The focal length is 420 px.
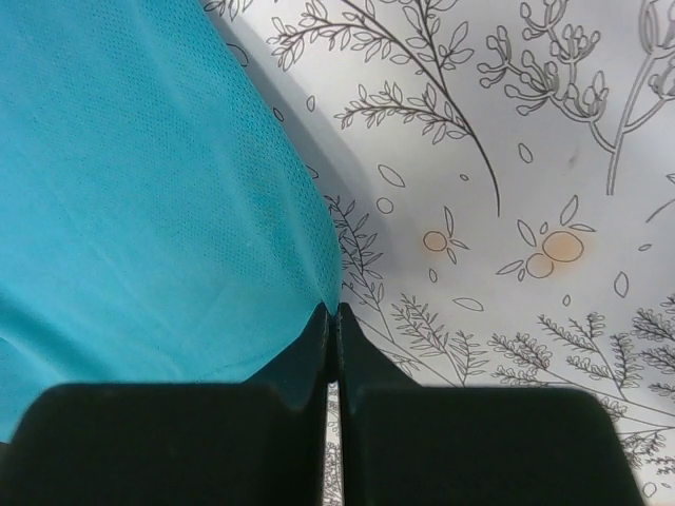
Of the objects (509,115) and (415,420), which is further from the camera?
(509,115)

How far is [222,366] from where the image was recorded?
0.682 ft

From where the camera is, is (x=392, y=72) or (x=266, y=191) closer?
(x=392, y=72)

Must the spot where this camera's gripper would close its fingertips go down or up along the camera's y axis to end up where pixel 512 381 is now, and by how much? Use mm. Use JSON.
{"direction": "down", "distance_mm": 32}

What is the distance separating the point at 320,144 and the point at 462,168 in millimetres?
49

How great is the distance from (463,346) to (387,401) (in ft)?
0.480

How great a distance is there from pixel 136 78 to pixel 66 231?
8.7 cm

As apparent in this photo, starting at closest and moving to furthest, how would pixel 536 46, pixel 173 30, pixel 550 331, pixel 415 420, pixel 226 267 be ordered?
pixel 415 420 < pixel 536 46 < pixel 173 30 < pixel 550 331 < pixel 226 267

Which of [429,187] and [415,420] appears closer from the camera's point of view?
[415,420]

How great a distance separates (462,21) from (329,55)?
41 millimetres

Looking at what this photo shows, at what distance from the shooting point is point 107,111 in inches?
6.15

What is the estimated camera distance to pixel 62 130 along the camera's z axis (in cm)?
16.5

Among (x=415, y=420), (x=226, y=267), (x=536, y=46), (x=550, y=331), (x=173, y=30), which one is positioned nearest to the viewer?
(x=415, y=420)

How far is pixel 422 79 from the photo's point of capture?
0.127 metres

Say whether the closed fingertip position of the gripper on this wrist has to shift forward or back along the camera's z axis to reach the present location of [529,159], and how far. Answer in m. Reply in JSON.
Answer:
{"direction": "back", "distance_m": 0.020}

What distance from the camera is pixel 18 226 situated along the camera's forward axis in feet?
0.644

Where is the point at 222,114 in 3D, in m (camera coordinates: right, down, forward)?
(-0.041, -0.050, 0.145)

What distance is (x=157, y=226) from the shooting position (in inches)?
6.96

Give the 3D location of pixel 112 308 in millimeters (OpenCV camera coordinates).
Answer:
(-115, 26, 210)

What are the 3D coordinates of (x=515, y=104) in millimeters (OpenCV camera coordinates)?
(53, -46, 123)

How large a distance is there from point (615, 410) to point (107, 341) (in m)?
0.245

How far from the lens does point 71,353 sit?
238 millimetres

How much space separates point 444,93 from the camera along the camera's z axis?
12.7 centimetres

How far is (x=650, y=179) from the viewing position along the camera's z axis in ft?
0.401

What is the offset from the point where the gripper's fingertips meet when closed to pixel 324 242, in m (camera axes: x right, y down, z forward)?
(-0.004, -0.024, 0.002)

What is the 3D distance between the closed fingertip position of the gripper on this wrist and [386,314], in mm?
32

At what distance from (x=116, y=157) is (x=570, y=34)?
0.162 meters
